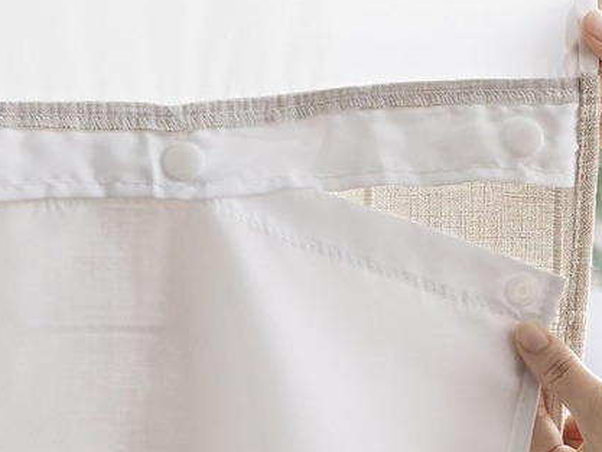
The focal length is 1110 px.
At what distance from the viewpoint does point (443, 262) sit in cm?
75

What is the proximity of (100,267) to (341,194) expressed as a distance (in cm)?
16

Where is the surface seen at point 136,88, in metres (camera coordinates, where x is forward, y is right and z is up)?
(0.73, -0.11, 0.09)

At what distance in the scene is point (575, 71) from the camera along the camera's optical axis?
0.76 m

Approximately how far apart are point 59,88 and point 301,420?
0.85ft

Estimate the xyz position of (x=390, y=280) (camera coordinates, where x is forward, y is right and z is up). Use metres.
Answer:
(0.74, 0.06, -0.04)

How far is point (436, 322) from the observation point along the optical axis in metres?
0.74

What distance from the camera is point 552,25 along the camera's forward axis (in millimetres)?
757

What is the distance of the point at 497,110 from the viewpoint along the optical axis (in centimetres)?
75

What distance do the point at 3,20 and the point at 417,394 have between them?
36 centimetres

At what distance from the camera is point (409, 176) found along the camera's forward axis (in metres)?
0.75

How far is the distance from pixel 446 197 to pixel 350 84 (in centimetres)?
10

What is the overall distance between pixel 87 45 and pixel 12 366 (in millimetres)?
207

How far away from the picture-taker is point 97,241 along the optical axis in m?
0.72

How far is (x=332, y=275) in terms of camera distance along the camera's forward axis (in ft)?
2.41

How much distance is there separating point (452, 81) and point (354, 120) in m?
0.07

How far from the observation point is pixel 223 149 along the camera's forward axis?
726mm

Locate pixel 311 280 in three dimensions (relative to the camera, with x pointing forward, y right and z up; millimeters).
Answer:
(730, 7, -36)
